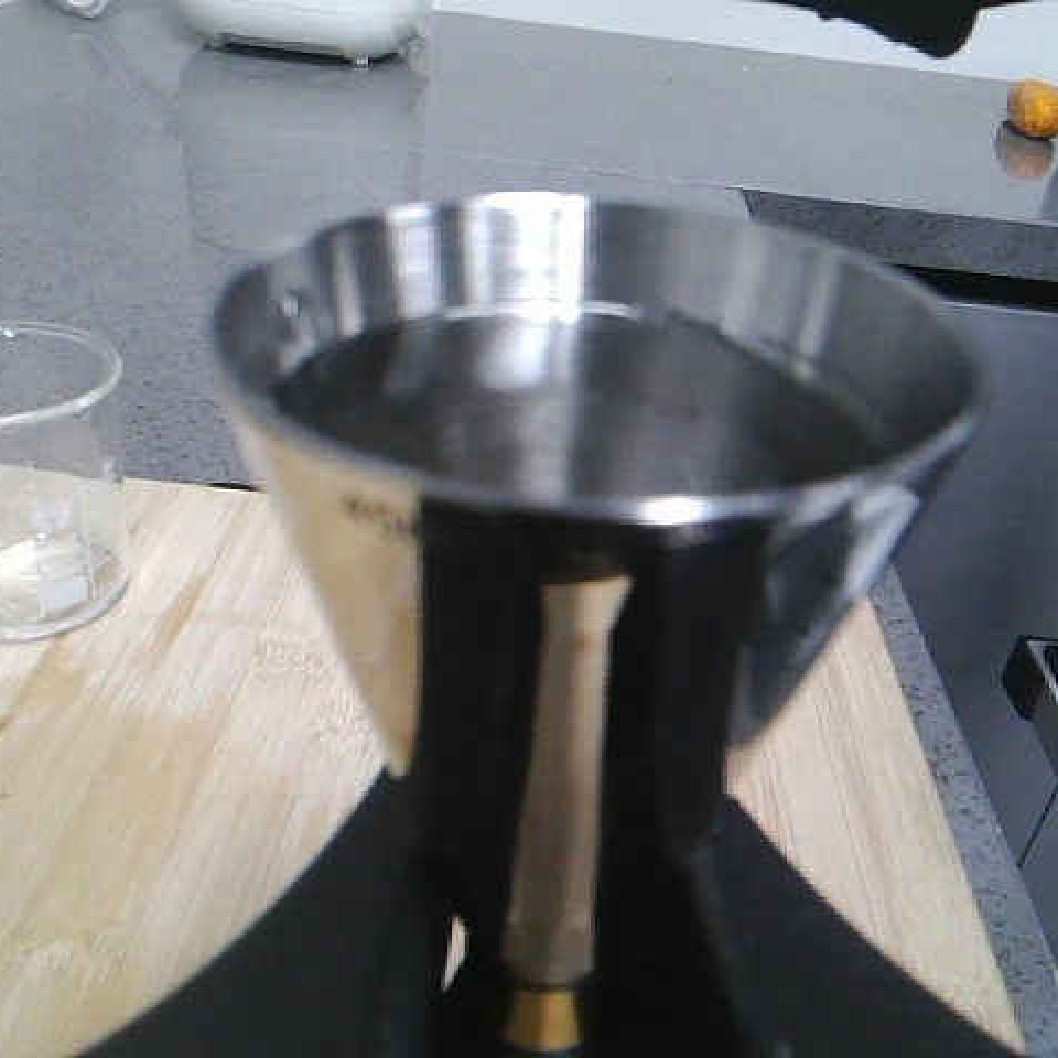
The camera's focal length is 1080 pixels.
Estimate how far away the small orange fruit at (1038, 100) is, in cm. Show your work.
Actual size ≈ 5.4 cm
Opposite edges: (1038, 80), (1038, 137)
Size in pixels = 137 − 80 = 57 px
Depth = focal length × actual size ÷ size in pixels = 1080 × 5.4 ÷ 57 = 102.3 cm
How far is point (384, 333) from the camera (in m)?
0.098
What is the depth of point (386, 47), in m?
0.915
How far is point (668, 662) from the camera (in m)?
0.063
